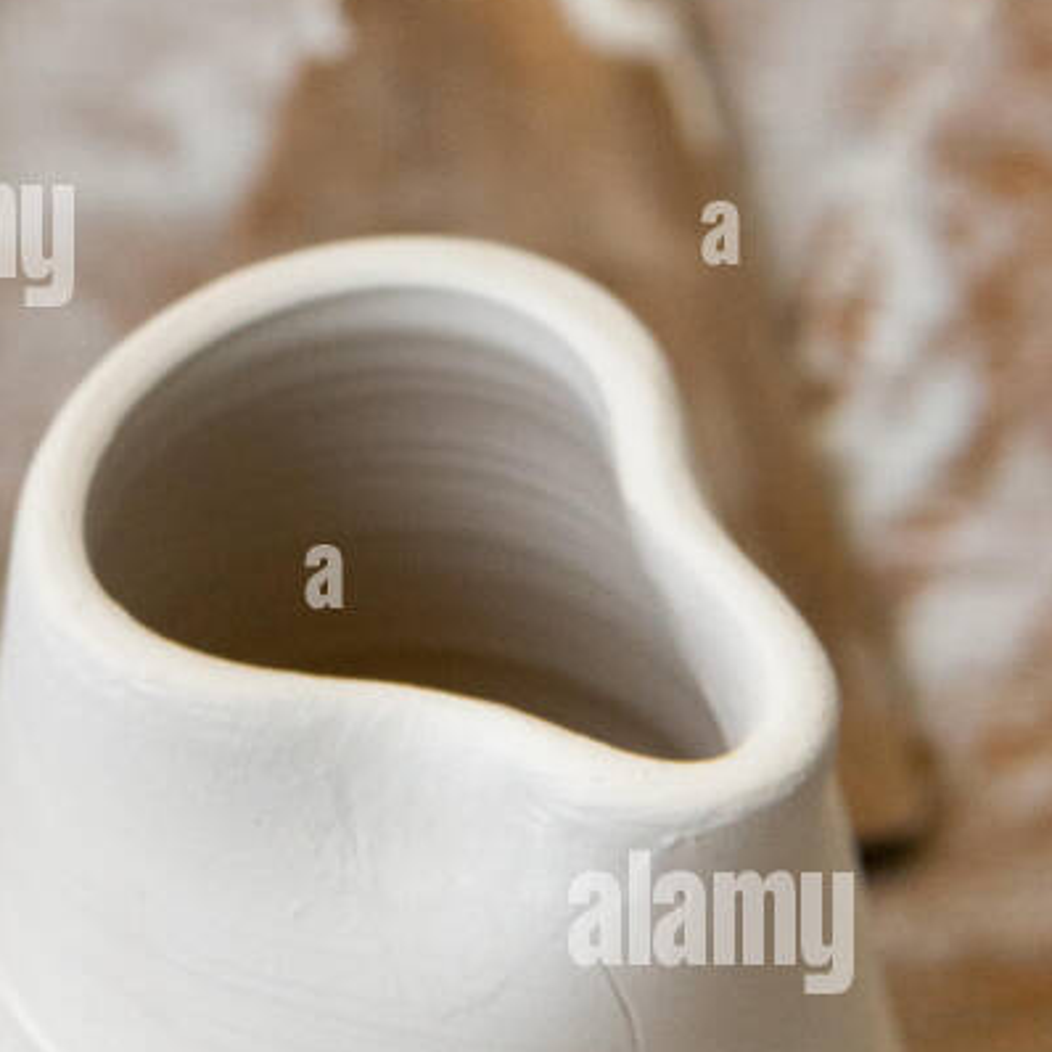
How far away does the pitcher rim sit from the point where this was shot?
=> About 14.3 in
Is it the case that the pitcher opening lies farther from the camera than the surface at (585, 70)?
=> No
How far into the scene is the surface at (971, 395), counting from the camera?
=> About 19.3 in
